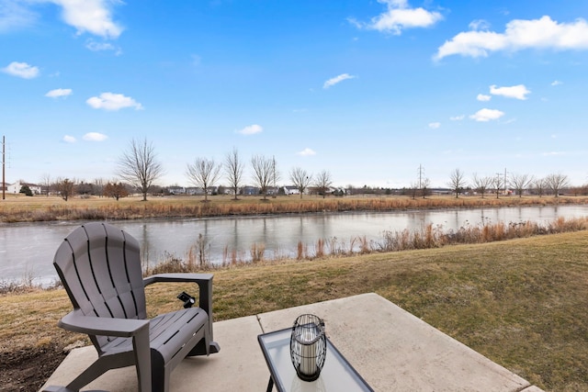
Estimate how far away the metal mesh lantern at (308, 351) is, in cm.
116.6
